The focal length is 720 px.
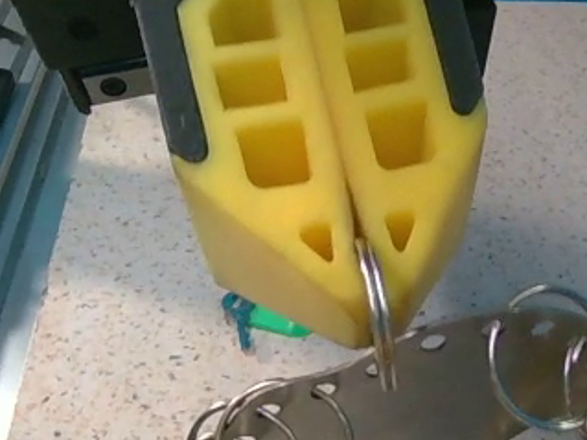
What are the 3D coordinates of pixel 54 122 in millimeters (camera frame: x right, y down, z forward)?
(-157, -64, 504)

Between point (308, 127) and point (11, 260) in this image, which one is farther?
point (11, 260)

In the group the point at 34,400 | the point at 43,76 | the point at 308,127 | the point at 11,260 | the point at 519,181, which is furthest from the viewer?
the point at 43,76

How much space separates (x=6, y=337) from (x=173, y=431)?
0.105 m

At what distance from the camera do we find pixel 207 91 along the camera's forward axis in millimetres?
114

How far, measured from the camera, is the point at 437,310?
36.7 centimetres

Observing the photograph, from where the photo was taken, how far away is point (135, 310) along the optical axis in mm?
367

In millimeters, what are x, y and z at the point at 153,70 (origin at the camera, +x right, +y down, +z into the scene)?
(-21, -23, 117)

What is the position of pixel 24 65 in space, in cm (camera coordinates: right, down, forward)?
(-19.2, -11.0, 55.1)

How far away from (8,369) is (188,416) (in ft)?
0.298

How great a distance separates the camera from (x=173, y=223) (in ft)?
1.372

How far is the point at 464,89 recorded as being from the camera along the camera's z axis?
11.5 centimetres

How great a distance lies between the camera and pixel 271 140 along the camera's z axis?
11.3 cm

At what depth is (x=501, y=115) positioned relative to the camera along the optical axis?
1.680 feet

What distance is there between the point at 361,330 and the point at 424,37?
48mm

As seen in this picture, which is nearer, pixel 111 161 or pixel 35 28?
pixel 35 28

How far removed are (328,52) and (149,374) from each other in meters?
0.250

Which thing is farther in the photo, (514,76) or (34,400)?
(514,76)

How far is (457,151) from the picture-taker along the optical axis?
0.113m

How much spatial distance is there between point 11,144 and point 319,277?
41.5 cm

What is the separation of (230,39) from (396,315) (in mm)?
53

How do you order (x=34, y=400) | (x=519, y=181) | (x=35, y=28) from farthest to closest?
(x=519, y=181)
(x=34, y=400)
(x=35, y=28)

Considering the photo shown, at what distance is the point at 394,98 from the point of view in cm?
11.4
